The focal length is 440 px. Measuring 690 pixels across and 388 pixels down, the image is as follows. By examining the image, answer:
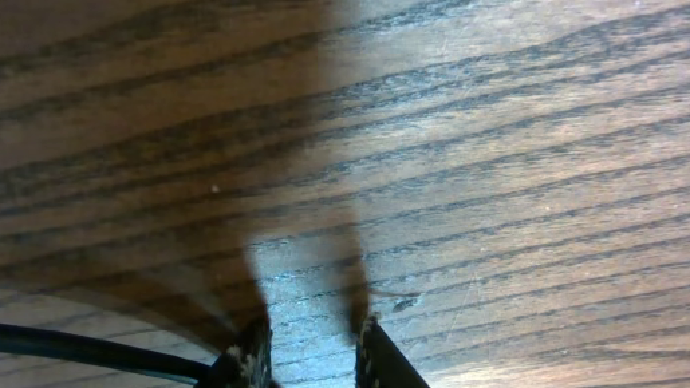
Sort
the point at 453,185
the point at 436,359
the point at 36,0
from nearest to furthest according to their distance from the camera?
the point at 36,0
the point at 453,185
the point at 436,359

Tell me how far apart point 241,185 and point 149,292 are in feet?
0.100

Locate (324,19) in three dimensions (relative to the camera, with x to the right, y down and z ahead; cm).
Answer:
(-0.3, -2.7, 6.8)

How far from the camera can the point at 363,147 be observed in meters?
0.079

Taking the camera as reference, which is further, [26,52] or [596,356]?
[596,356]

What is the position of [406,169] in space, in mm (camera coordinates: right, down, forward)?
(11, -5, 82)

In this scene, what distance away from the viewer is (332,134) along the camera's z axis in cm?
7.7

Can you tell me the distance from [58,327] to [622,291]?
12.6 cm

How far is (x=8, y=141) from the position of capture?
0.067 metres

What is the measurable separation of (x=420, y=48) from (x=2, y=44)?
0.212 feet

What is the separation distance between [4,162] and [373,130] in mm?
63

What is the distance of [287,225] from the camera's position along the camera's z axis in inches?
3.28

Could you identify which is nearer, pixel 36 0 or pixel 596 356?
pixel 36 0

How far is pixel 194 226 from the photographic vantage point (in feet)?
0.263

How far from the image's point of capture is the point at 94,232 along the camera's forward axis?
7.7cm

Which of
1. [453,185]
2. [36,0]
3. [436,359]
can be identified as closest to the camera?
[36,0]

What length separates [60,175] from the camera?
0.071 m

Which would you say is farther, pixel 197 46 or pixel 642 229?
pixel 642 229

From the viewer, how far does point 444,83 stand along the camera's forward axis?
2.99 inches

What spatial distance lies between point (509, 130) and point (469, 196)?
1.4 centimetres

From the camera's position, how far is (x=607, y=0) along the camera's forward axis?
7.4 centimetres

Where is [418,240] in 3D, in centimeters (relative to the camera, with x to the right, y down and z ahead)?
(1.5, 0.9, 9.0)
